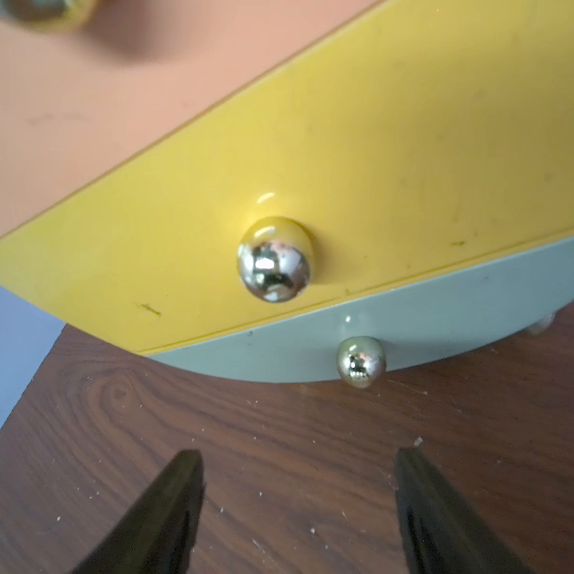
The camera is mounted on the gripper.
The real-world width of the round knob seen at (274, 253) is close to 16 mm.
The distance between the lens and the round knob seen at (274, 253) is 69 mm.
